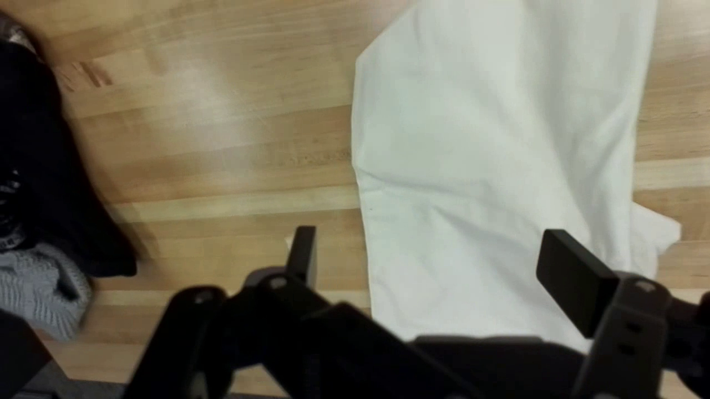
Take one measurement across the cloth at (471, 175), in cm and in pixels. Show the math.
Physical size ≈ 23.5 cm
Opposite edges: (356, 175), (633, 175)
Apparent size = 633 - 356 = 277 px
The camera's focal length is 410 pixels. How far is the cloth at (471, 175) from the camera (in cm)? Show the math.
Depth = focal length × physical size / apparent size = 410 × 23.5 / 277 = 34.8 cm
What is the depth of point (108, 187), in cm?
46.2
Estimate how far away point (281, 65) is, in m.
0.354
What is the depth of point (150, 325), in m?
0.567
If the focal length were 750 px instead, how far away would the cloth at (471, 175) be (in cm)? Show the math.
Depth = focal length × physical size / apparent size = 750 × 23.5 / 277 = 63.6 cm
